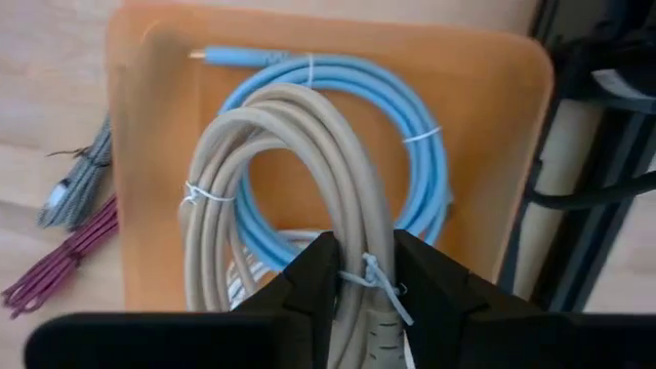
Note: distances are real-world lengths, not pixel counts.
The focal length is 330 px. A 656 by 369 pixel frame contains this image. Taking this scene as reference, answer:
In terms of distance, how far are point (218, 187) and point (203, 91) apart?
100 mm

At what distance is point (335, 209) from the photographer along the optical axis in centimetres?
9.8

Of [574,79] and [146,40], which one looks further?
[146,40]

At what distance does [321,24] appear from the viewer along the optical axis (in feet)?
0.630

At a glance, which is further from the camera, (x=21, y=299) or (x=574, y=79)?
(x=21, y=299)

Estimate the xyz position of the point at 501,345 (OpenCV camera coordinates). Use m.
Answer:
(0.025, 0.023, 0.047)

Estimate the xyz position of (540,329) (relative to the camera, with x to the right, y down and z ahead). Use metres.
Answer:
(0.025, 0.017, 0.039)

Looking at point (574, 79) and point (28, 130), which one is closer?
point (574, 79)

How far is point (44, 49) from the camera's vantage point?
21.3 cm

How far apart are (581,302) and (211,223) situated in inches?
8.89

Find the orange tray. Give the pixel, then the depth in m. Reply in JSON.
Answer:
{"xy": [306, 46], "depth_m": 0.197}

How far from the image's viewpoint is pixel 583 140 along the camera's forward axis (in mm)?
195

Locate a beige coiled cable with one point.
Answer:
[306, 205]

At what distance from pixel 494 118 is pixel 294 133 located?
14.2cm

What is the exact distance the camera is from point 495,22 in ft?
0.616

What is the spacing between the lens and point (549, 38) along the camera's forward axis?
175 mm

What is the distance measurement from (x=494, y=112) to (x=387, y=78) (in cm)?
6.9

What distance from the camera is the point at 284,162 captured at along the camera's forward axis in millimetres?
215

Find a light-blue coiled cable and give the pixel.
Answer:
(411,133)

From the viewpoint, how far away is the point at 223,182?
14.0 centimetres
